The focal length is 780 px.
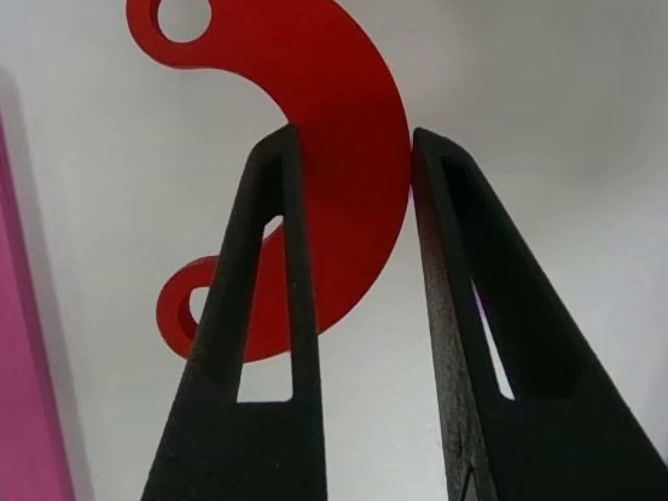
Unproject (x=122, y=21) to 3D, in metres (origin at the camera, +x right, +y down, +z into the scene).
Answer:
(-0.047, -0.051, 0.167)

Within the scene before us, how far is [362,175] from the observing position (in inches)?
5.40

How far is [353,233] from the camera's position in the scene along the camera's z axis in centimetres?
13.9

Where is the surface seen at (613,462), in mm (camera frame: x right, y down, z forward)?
(26, 20, 76)

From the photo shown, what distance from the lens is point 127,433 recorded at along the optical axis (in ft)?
0.664

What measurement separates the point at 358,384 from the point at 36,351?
7.9 centimetres

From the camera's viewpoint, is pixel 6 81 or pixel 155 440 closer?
pixel 6 81

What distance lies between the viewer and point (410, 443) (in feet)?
0.645

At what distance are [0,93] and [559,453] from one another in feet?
0.491

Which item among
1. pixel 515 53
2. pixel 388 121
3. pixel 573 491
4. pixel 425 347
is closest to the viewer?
pixel 573 491

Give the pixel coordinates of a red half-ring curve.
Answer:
[312, 122]

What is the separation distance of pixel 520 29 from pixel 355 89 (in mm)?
48

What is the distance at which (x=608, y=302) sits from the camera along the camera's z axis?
0.593 feet

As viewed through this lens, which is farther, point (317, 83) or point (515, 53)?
point (515, 53)

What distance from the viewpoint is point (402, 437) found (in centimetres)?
19.6

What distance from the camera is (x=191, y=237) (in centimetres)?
18.3

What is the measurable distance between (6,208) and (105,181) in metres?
0.024

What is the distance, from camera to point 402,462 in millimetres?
199
